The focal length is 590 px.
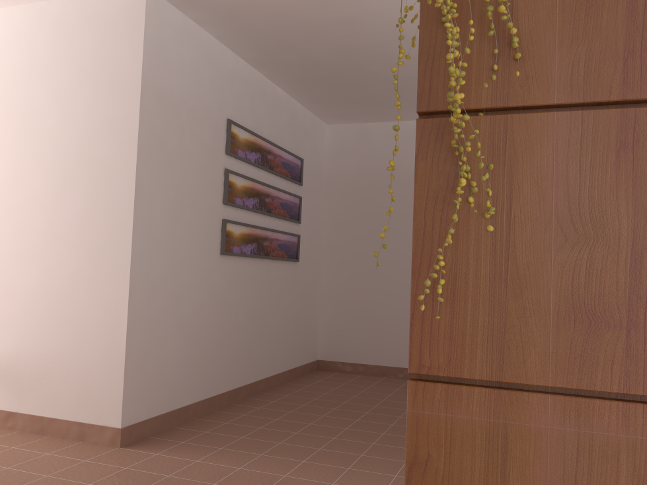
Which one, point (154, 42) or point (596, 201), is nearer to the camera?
point (596, 201)

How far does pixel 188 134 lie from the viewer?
3636mm

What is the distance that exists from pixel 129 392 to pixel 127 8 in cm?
211

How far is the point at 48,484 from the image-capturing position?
252 centimetres

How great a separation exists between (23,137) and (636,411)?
3553 mm

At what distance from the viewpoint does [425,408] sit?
0.87 m

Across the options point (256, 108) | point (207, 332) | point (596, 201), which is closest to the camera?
point (596, 201)

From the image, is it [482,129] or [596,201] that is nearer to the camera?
[596,201]

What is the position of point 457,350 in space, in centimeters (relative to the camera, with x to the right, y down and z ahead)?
(20, 16, 86)

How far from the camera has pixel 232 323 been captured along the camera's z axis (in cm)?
422

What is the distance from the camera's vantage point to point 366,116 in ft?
18.6

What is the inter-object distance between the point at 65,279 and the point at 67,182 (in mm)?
545

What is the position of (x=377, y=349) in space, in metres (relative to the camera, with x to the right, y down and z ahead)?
(0.53, 1.04, 5.70)

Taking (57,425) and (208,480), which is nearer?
(208,480)

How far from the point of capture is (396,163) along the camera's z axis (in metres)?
5.77

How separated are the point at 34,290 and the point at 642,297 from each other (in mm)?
3303

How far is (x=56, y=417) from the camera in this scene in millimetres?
3235

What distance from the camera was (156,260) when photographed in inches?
132

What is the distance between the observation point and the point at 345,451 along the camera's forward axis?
317 cm

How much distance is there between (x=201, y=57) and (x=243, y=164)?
33.5 inches

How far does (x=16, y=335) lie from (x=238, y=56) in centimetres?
236

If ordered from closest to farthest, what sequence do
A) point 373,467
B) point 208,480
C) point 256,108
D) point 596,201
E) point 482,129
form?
1. point 596,201
2. point 482,129
3. point 208,480
4. point 373,467
5. point 256,108

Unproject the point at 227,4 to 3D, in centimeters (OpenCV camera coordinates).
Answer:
(-56, -138, 341)
